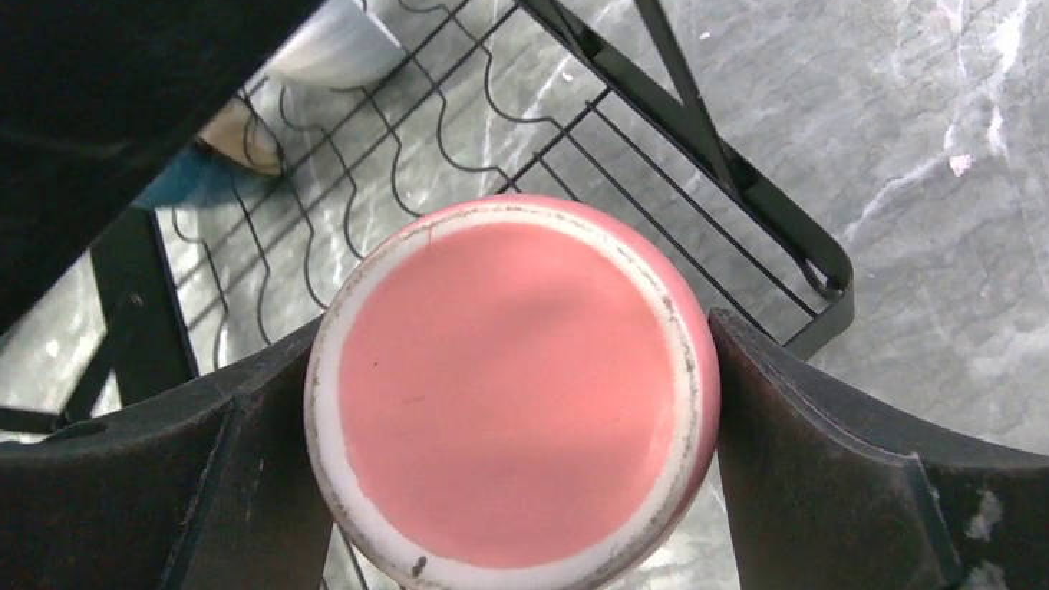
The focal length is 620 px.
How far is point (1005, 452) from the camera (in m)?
0.067
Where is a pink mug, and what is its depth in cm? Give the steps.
Pixel: (514, 375)
Edges: (306, 392), (718, 392)
Size in the image = 718 - 306 = 412 px
Real size: about 6.6 cm
Distance from the camera = focal length * real size / size in the image = 620 * 6.6 / 412 = 9.9 cm
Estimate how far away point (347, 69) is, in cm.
36.2
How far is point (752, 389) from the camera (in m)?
0.110
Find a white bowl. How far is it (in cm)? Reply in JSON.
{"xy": [342, 52], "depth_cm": 34.6}
